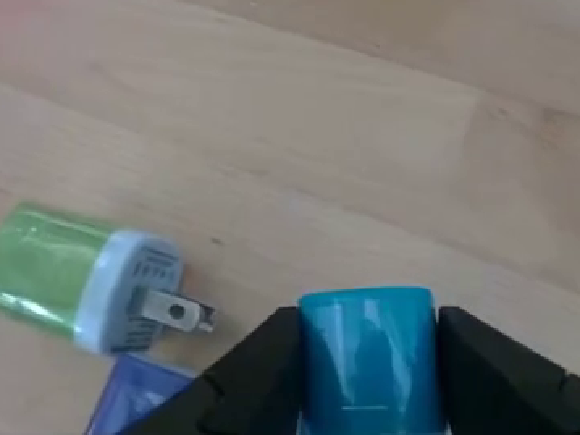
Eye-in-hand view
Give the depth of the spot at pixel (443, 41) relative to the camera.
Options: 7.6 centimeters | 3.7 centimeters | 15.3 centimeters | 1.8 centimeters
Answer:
15.3 centimeters
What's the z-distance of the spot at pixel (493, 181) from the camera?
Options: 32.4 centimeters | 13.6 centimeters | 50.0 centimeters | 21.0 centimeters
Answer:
13.6 centimeters
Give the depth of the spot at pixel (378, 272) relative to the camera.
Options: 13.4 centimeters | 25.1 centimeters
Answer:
13.4 centimeters
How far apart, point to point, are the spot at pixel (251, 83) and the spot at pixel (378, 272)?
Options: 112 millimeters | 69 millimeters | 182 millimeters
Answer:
69 millimeters
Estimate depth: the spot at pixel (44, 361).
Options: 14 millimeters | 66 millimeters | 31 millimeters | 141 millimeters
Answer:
141 millimeters
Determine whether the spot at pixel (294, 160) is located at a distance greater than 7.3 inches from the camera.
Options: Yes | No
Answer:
No
